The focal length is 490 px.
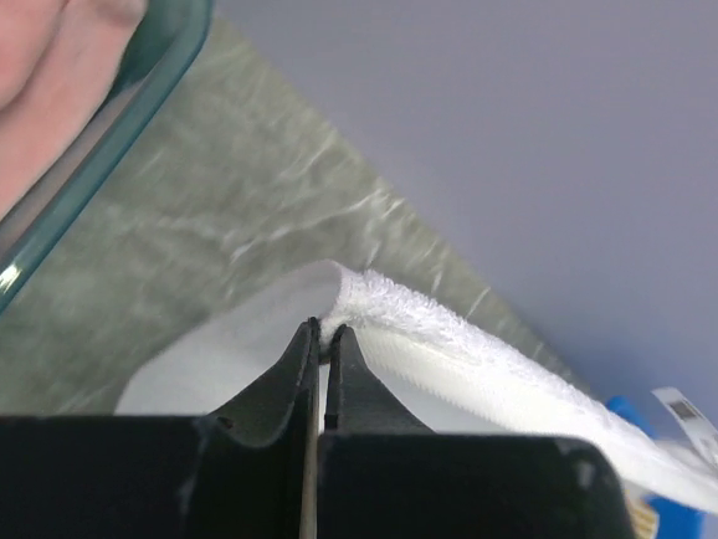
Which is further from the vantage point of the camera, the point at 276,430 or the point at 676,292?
the point at 676,292

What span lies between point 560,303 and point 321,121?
0.353m

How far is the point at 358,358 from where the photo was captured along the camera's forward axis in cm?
11.5

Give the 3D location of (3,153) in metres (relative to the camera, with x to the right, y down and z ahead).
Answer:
(-0.201, -0.066, 0.269)

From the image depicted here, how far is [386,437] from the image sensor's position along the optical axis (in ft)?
0.109

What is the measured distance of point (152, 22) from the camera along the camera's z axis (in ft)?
1.014

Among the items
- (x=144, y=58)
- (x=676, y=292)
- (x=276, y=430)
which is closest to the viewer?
(x=276, y=430)

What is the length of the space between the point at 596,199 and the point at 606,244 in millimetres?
65

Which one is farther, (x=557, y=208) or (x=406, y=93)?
(x=557, y=208)

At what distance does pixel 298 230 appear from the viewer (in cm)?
43.6

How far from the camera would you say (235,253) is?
15.59 inches

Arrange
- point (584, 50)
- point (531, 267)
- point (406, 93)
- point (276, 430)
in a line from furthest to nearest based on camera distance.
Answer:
1. point (531, 267)
2. point (406, 93)
3. point (584, 50)
4. point (276, 430)

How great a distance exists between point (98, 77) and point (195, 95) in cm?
8.8

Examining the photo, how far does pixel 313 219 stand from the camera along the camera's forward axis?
17.61 inches

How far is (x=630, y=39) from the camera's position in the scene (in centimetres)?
28.2

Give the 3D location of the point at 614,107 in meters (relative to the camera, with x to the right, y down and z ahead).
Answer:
(0.169, -0.107, 0.324)

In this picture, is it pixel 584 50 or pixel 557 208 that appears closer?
pixel 584 50

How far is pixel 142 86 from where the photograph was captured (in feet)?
0.924

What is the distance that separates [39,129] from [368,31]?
0.227m

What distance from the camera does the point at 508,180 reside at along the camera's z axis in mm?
431

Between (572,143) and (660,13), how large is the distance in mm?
111

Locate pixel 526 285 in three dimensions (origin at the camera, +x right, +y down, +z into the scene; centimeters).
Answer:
(19.8, 1.9, 57.9)

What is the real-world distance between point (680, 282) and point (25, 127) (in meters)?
0.532
